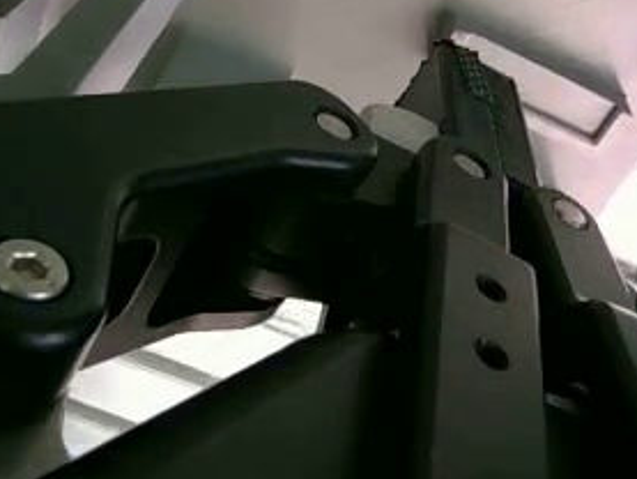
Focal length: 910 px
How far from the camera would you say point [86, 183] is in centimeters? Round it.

Close to 9 cm.

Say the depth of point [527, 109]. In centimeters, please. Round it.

Looks like 25 cm.

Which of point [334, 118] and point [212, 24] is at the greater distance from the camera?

Point [212, 24] is farther.

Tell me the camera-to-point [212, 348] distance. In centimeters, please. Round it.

Close to 35 cm.

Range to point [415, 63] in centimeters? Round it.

Somewhere near 26 cm.

